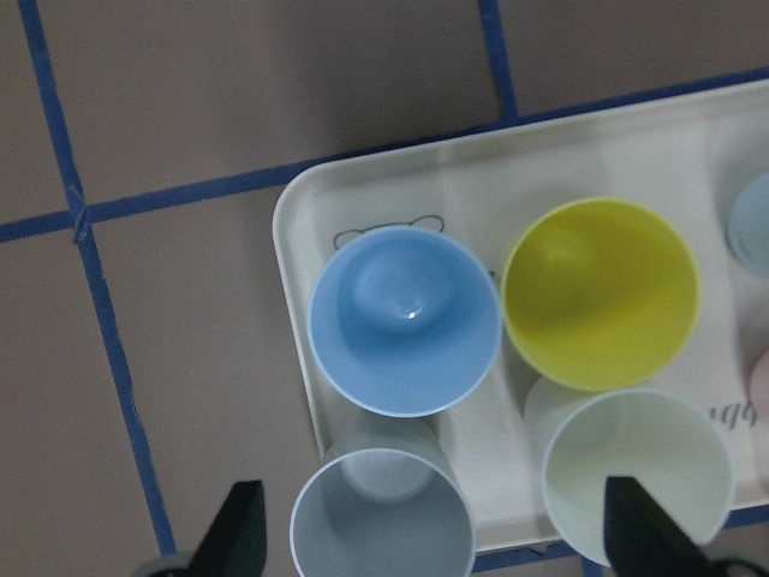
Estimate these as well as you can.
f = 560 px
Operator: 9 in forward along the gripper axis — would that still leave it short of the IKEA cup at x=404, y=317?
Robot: No.
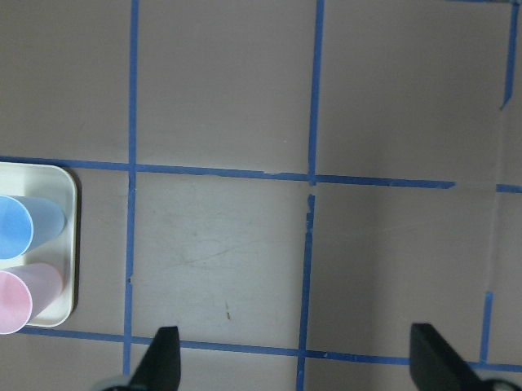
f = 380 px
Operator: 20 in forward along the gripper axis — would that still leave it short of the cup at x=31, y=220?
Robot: No.
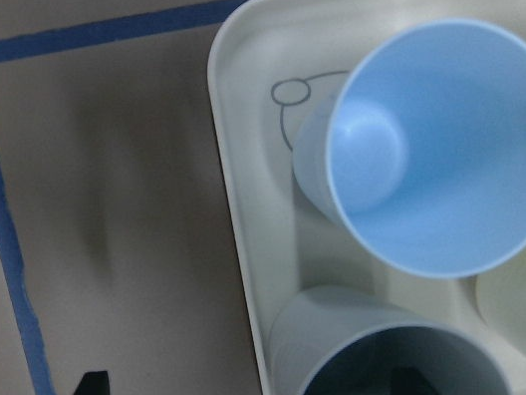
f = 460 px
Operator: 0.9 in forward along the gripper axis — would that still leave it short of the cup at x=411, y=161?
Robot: Yes.
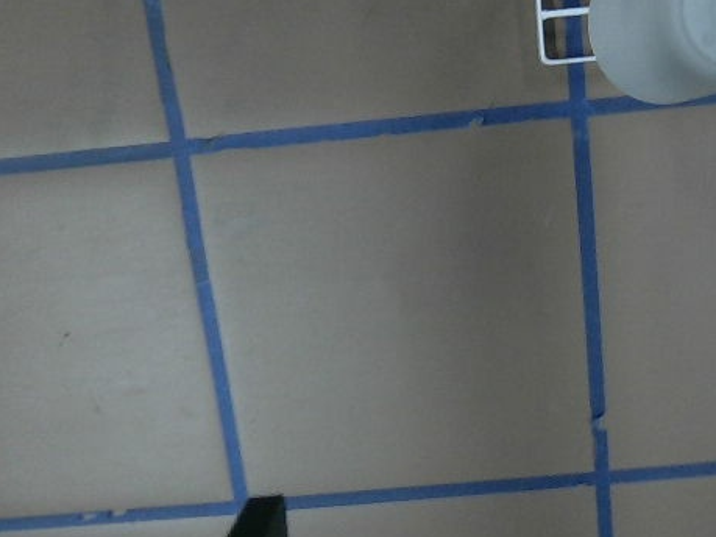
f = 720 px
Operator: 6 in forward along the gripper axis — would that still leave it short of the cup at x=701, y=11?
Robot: No.
